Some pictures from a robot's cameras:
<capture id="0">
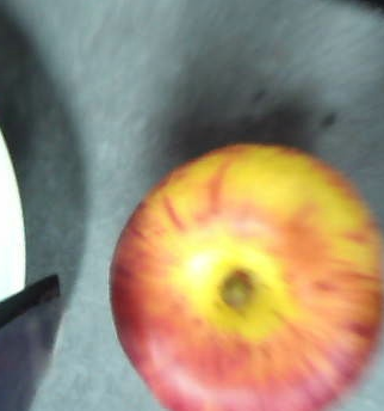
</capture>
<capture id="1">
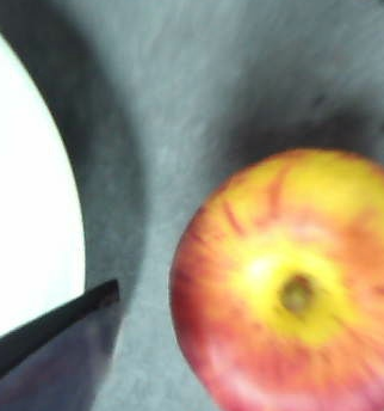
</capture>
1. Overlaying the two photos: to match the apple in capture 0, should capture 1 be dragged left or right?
Left
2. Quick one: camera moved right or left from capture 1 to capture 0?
Right
